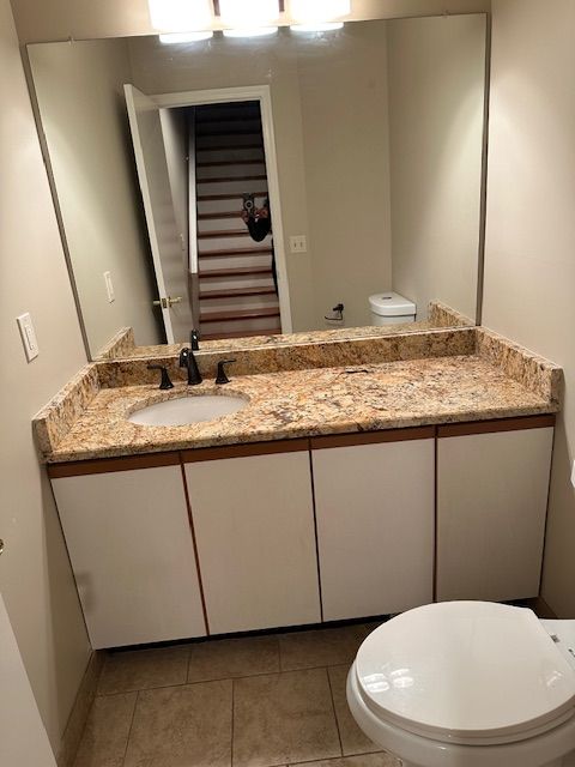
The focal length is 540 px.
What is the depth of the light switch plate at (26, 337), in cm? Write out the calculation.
Endpoints: (22, 314), (34, 360)
Actual size ~ 12.6 cm
Size in the image = sqrt((34 - 22)**2 + (360 - 314)**2) = 48 px
Distance from the camera = focal length * actual size / size in the image = 540 * 12.6 / 48 = 141.8 cm
